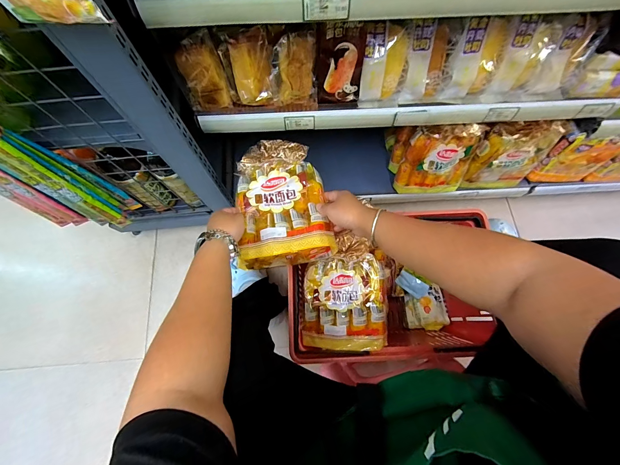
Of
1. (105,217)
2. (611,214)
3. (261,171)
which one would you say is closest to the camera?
(261,171)

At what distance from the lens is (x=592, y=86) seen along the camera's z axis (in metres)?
0.548

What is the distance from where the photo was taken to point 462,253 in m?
0.313

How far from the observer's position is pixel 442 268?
0.334m

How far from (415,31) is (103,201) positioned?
2.375ft

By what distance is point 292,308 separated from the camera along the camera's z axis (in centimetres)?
60.6

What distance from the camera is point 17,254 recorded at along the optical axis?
981 millimetres

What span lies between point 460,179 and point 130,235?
1.073 m

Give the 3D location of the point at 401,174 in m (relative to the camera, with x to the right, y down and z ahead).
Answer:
(0.256, -0.163, 0.774)

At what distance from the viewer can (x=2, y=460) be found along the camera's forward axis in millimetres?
842

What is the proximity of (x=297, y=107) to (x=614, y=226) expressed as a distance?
1246mm

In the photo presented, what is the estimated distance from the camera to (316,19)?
0.376 m

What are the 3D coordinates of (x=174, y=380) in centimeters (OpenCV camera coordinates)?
(-12.8, 14.0, 26.1)

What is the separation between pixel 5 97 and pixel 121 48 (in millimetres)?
318

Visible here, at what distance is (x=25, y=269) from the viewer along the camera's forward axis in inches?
38.10

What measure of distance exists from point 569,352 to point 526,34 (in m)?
0.536

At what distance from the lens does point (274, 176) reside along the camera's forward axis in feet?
1.832

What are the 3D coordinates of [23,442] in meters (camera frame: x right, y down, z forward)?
(-0.907, 0.664, 0.873)

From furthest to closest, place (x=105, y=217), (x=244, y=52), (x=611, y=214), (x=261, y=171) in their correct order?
(x=611, y=214) > (x=105, y=217) > (x=261, y=171) > (x=244, y=52)

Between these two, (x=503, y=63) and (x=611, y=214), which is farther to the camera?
(x=611, y=214)

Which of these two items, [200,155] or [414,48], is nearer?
[414,48]

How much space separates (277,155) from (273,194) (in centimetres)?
10.9

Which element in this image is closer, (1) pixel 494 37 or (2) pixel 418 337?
(1) pixel 494 37
